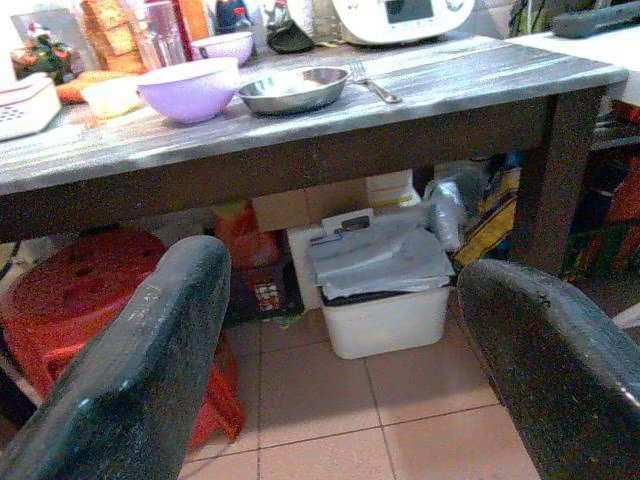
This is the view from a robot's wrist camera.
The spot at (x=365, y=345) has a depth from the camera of 104.8 cm.
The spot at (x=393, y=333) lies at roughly 102.9 cm from the camera.
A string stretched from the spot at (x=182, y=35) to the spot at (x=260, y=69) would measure 24.1 cm.
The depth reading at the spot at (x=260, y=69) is 84.1 cm.
